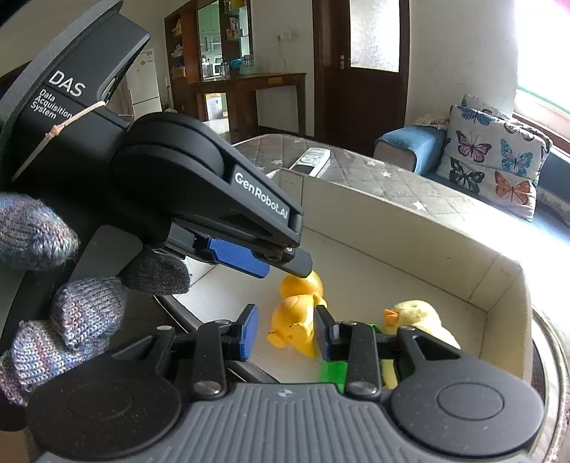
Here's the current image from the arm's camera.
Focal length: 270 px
[request] What's the depth to the pale yellow plush chick at [418, 317]? A rough figure will do.
[reply] approximately 16 cm
[request] What is the true 3D distance from the box at [410, 220] to the point at [507, 196]? A rough figure will do.
[reply] approximately 128 cm
[request] camera distance: the duck at [297, 315] less than the box at [410, 220]?
[reply] yes
[request] Give the range difference of the point at [507, 196] relative to the point at [393, 247]. A rough figure will do.
[reply] approximately 71 cm
[request] How do the point at [366, 269] and the dark wooden door at [363, 71] compare, which is closer to the camera?
[reply] the point at [366, 269]
[request] Please tell me the depth of the point at [441, 146] as seen from the camera. A rough figure will do.
[reply] approximately 121 cm
